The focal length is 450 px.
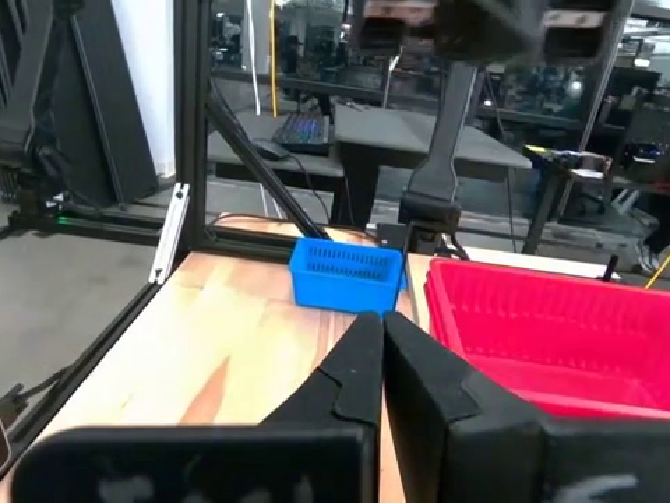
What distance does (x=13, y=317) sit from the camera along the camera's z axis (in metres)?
1.831

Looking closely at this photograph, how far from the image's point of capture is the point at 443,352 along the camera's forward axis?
0.080 m

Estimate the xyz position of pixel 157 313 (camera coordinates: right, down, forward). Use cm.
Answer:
(-21.6, 7.6, 55.3)

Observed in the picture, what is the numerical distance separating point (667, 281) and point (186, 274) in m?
3.711

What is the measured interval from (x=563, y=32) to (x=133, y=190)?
318.5 cm

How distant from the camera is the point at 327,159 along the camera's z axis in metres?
1.106

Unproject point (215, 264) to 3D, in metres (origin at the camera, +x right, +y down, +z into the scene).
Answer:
(-0.181, 0.020, 0.691)

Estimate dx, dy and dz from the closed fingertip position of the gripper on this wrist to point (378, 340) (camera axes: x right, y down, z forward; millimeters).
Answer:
(-4, -2, -23)

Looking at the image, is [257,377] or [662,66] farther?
[662,66]

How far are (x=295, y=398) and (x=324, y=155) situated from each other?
110.3 centimetres

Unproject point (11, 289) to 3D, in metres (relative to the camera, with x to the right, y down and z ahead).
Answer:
(-1.425, 0.170, 2.002)

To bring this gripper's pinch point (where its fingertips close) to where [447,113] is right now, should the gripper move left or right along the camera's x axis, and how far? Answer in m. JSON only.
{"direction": "right", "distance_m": 0.155}

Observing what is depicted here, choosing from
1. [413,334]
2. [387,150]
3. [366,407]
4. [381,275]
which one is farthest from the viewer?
[387,150]

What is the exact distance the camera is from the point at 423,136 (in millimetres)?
1117

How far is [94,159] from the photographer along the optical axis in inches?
108.32

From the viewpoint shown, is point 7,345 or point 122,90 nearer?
point 7,345

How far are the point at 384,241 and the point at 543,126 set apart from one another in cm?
345.7

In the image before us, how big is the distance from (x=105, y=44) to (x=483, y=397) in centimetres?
325.2

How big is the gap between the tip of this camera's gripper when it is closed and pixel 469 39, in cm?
27.9

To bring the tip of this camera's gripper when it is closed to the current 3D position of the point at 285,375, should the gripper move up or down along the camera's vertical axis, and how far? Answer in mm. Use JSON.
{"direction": "down", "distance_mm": 113}

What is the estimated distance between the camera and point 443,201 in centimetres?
66.1

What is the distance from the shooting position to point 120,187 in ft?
9.706

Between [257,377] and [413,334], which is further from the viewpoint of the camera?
[257,377]

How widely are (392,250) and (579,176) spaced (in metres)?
2.073

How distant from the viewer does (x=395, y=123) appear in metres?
1.235

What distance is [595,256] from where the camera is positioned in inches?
130.61

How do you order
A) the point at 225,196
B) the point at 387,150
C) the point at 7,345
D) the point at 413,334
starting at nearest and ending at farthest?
1. the point at 413,334
2. the point at 225,196
3. the point at 387,150
4. the point at 7,345
